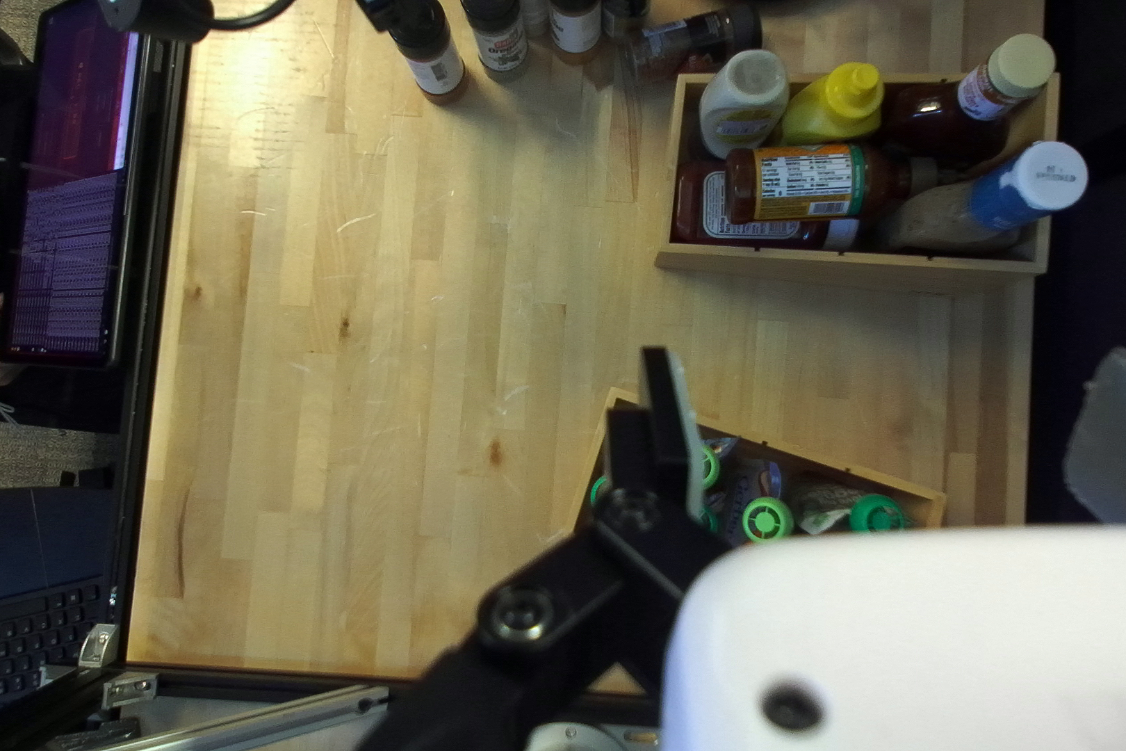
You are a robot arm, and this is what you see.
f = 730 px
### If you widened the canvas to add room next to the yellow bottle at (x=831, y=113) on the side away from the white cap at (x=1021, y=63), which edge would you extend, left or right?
left

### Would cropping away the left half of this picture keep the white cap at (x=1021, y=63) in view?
yes

